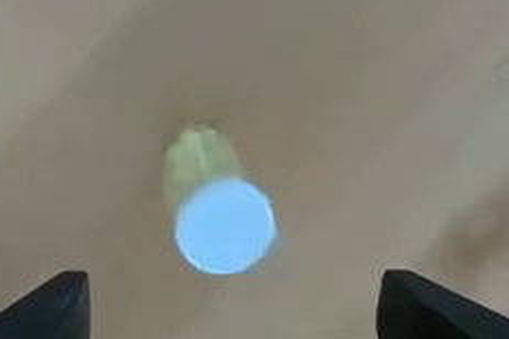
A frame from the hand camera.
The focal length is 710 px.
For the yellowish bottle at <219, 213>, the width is 0.025m.
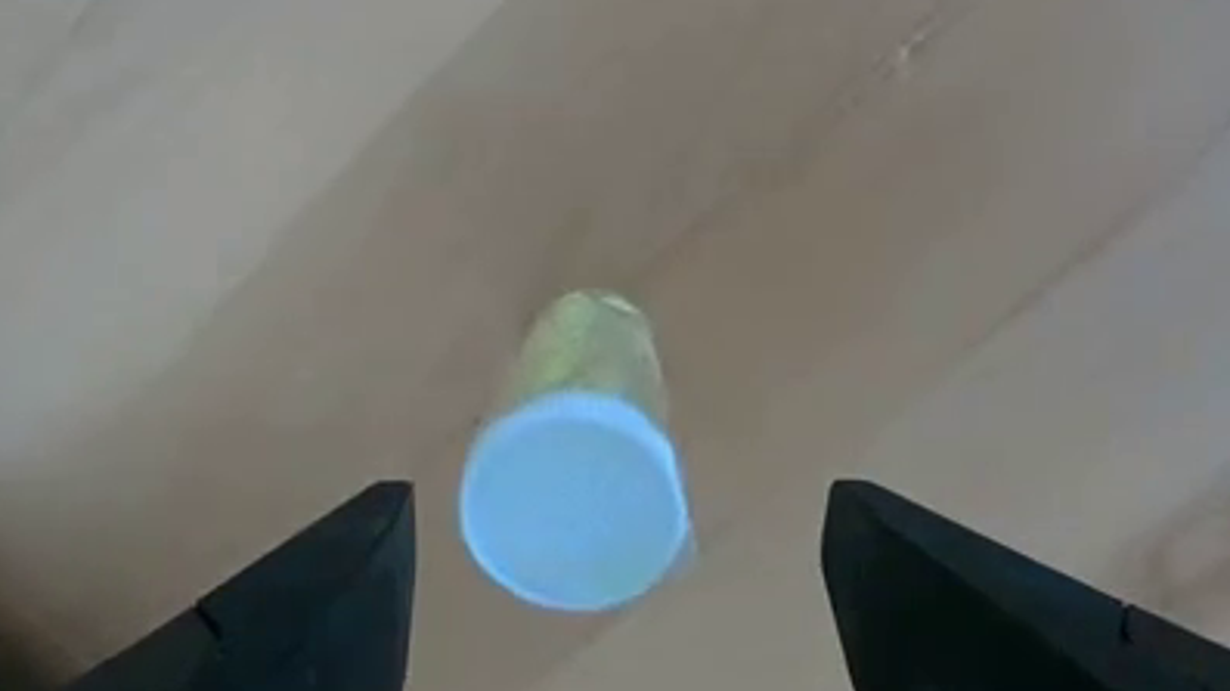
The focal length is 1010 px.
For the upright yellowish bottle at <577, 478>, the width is 0.024m.
